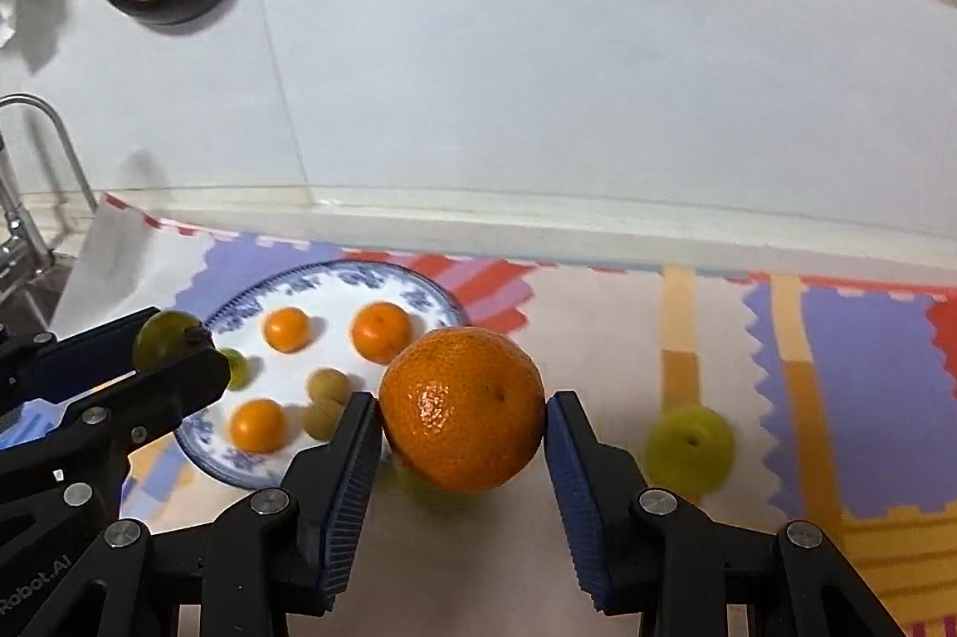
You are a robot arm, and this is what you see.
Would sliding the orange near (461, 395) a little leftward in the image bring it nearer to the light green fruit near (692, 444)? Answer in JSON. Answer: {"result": "no"}
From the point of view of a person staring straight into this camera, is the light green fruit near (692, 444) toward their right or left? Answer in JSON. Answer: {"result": "left"}
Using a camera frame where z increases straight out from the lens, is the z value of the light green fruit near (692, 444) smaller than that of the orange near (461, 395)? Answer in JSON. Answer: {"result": "no"}
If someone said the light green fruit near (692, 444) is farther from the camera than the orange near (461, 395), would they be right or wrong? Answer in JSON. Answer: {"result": "right"}
